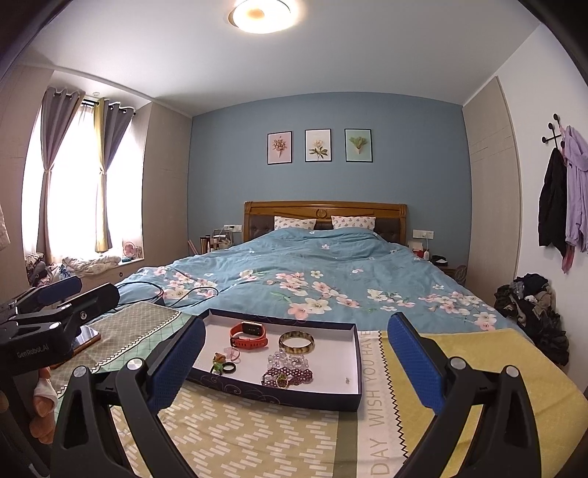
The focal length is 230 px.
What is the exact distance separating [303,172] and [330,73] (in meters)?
1.181

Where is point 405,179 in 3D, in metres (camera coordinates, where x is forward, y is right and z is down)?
(2.139, 1.186, -0.812)

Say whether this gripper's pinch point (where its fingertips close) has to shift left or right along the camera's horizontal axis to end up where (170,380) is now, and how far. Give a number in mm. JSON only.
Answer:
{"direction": "left", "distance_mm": 50}

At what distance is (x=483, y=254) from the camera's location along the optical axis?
173.3cm

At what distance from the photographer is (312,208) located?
7.723ft

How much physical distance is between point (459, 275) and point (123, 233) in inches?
156.59

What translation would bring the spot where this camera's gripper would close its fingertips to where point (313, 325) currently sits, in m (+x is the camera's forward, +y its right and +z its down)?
(0.275, 0.033, 0.094)

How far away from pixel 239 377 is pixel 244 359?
0.046 meters

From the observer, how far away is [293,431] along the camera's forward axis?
0.192m

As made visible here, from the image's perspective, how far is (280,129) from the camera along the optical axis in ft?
7.798

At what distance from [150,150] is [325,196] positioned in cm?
212.4

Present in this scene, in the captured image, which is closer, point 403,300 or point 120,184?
point 403,300

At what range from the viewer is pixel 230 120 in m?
2.498

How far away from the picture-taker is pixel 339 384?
26.9cm

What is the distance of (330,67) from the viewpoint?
1626 millimetres

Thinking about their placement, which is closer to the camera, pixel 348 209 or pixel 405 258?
pixel 405 258

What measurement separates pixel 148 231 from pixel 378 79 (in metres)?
3.045

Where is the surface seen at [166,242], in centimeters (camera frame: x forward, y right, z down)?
(249.7, -160.6, -15.4)

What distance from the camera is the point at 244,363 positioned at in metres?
0.314

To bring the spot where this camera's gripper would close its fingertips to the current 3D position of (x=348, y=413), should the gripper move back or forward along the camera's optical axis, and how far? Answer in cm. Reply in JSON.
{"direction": "forward", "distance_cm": 8.7}

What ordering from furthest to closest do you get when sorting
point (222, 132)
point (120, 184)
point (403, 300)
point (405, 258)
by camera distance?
point (222, 132) > point (120, 184) > point (405, 258) > point (403, 300)

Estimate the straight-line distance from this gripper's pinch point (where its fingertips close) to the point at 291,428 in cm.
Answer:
16.9

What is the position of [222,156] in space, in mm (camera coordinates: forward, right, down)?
(2605, -935, -1264)

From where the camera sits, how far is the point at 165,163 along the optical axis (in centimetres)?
231.2

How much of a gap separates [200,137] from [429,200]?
9.921 feet

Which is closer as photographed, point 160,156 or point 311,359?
point 311,359

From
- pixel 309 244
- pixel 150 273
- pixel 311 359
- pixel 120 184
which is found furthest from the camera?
pixel 120 184
